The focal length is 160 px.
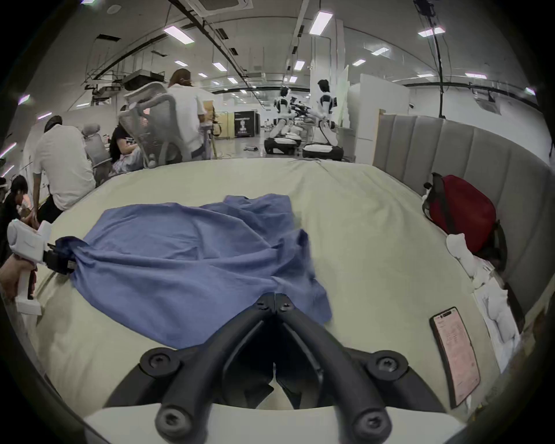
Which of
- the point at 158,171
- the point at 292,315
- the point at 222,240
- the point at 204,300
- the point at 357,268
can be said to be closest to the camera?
the point at 292,315

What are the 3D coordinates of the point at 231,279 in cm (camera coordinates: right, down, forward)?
(-5.9, 7.4, 20.0)

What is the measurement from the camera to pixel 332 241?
300 mm

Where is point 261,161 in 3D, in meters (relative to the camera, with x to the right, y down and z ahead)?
(-0.086, -0.324, 0.836)

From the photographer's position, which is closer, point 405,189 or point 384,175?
point 405,189

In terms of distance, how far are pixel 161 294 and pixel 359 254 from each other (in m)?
0.319

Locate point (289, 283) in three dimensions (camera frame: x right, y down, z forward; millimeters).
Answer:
(15, 74, 190)

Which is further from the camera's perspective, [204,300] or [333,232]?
[333,232]

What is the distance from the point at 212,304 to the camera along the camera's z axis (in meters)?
0.167

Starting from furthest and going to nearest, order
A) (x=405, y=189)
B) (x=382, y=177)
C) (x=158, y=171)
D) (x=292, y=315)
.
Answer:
(x=158, y=171), (x=382, y=177), (x=405, y=189), (x=292, y=315)

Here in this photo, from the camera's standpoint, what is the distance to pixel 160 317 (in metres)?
0.143

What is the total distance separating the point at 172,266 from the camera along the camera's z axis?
21.5 cm

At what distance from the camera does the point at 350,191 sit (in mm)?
506

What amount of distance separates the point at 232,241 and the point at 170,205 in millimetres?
217

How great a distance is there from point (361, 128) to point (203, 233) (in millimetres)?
3011

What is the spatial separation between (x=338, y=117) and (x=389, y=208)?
3156mm

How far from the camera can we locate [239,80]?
17.481 feet

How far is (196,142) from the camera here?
1.048 m

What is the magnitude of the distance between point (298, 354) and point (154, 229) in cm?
36.5

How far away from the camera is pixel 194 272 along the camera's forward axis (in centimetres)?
21.3

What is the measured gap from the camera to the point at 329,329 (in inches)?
6.48

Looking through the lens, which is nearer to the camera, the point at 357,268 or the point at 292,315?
the point at 292,315

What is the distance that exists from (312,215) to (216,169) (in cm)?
54.4
